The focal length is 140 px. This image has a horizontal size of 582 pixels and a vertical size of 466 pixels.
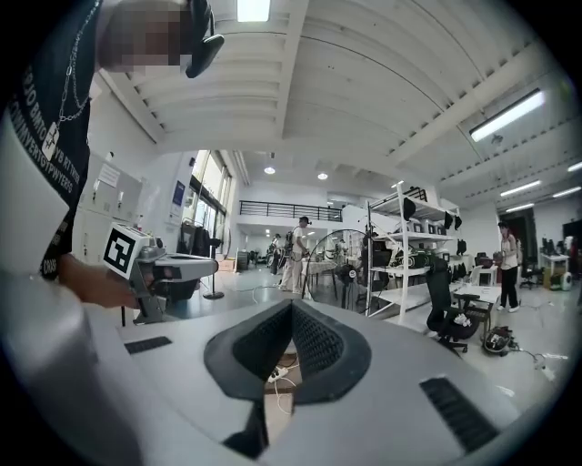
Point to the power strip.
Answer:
(272, 371)

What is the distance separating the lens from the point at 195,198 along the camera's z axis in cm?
353.8

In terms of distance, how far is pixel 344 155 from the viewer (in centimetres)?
197.7

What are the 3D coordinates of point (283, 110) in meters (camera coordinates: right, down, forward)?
(-0.114, -1.364, 1.251)

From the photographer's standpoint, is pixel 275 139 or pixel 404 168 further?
pixel 404 168

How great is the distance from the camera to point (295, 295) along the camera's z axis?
281.8 centimetres

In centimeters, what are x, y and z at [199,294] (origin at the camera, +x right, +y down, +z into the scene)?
(-183.9, 123.7, 224.8)

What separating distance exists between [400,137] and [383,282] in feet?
7.970

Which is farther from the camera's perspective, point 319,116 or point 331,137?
point 331,137

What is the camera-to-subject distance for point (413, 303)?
1.183m

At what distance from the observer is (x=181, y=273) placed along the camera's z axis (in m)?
0.163

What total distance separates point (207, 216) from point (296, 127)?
169.61 inches

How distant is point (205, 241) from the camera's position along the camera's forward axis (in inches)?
110.08

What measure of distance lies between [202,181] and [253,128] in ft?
9.819

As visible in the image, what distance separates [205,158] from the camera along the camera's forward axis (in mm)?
3650

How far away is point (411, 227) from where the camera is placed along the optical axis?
148.9 centimetres

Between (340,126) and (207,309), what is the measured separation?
132.15 inches

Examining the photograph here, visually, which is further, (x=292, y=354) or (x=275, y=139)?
(x=275, y=139)
